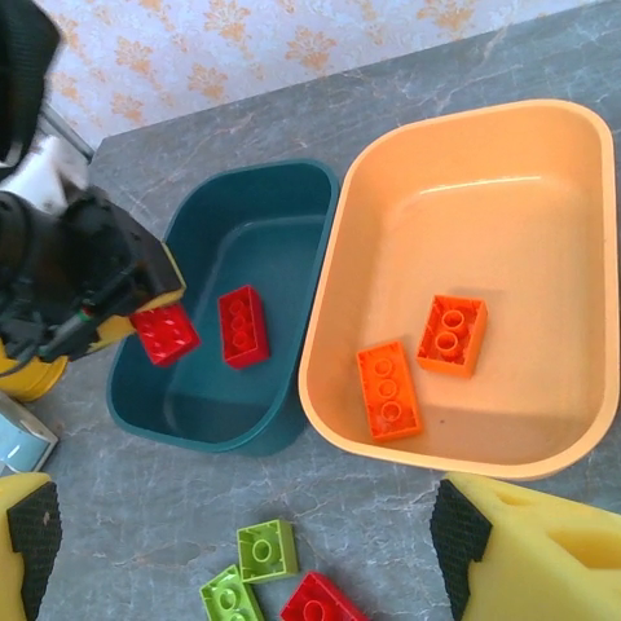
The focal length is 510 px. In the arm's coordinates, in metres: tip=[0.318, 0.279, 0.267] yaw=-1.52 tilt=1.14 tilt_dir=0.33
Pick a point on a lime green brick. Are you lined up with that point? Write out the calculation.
Lime green brick: at (265, 544)
Where the gripper would land if lowered straight down: (486, 599)
Gap right in the picture ≈ -0.124 m
Gap up in the picture ≈ 0.036 m
Picture right, in the arm's axes = (cos(yaw), sin(yaw)) = (cos(-1.52), sin(-1.52)) = (0.051, -0.999)
Picture up, in the arm's axes = (-sin(yaw), cos(yaw)) = (0.999, 0.051)
Move = gap right × picture right + gap up × picture up = -0.124 × (0.051, -0.999) + 0.036 × (0.999, 0.051) = (0.030, 0.126) m
New position = tip + move = (0.318, 0.279) + (0.030, 0.126) = (0.348, 0.405) m
Length of the move = √(0.030² + 0.126²) = 0.130 m
Lined up (within 0.02 m)? 0.130 ≥ 0.02, so no
